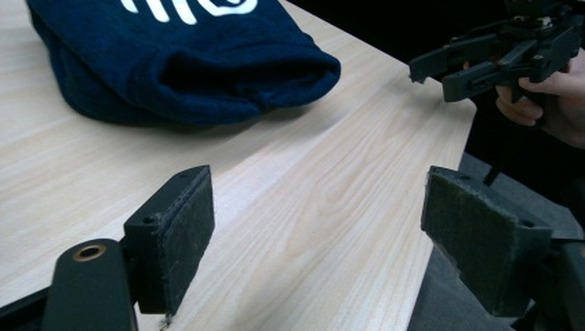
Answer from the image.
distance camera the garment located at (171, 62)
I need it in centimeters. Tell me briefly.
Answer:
From where the picture was taken, the garment located at (171, 62) is about 16.2cm away.
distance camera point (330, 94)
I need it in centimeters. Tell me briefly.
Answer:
From where the picture was taken, point (330, 94) is about 29.6cm away.
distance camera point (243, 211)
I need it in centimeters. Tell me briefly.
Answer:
From where the picture was taken, point (243, 211) is about 17.3cm away.
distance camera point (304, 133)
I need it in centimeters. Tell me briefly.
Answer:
From where the picture was taken, point (304, 133) is about 24.1cm away.
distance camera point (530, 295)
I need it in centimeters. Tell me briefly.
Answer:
From where the picture was taken, point (530, 295) is about 6.5cm away.
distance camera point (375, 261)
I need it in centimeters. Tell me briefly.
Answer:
From where the picture was taken, point (375, 261) is about 17.4cm away.
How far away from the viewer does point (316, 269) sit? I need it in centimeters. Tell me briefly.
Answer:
The camera sees point (316, 269) at a depth of 16.0cm.
